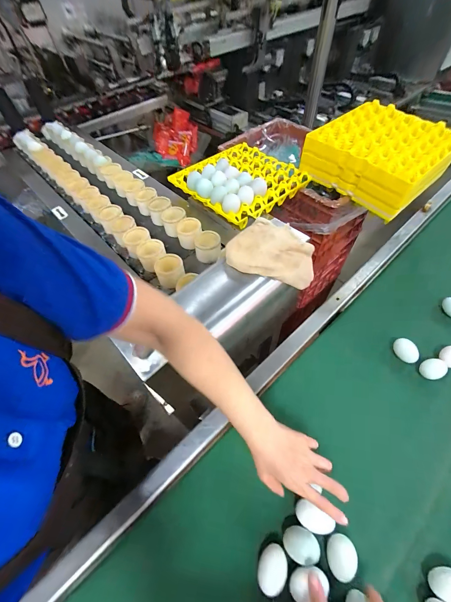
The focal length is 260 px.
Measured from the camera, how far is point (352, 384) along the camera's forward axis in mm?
585

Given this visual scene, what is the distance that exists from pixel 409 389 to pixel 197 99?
73.26 inches

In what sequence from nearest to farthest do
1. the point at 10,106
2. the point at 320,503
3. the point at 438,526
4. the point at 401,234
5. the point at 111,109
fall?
the point at 320,503
the point at 438,526
the point at 401,234
the point at 10,106
the point at 111,109

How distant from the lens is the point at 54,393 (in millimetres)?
244

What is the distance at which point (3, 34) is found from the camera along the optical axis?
788 millimetres

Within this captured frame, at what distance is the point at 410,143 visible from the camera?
64.9 centimetres

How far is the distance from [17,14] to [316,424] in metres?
1.326

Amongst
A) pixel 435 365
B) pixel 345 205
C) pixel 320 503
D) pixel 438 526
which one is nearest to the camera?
pixel 320 503

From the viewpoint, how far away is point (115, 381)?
1.386 metres

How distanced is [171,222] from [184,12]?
1.392 meters

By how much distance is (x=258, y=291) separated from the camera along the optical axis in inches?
19.63

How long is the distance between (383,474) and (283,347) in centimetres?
29.8

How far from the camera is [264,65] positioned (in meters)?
1.432

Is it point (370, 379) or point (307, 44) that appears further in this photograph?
point (307, 44)

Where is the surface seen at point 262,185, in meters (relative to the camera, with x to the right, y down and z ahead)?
(0.094, -0.294, 0.663)

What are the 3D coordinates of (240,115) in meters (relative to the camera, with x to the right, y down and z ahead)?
(0.092, -1.100, 1.551)

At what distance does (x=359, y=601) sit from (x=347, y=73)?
230.1 centimetres

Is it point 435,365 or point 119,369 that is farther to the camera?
point 119,369

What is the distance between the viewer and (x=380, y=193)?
0.607 m

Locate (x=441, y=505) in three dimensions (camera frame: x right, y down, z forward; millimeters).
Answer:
(380, 360, 446)

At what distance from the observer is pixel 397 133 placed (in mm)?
657

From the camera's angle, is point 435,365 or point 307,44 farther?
point 307,44

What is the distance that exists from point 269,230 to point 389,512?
55.1cm
